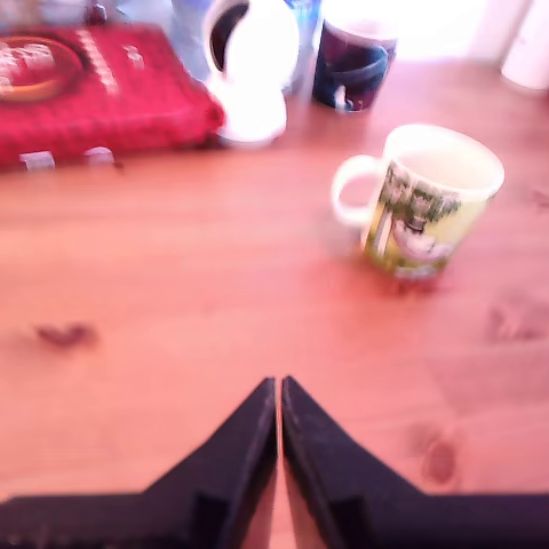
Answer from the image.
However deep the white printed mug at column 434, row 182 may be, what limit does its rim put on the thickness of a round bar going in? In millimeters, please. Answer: 76 mm
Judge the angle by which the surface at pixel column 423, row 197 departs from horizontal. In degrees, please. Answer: 87°
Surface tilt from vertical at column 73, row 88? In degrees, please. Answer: 88°
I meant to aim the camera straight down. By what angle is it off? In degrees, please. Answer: 46°
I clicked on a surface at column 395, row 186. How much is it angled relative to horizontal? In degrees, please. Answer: 84°
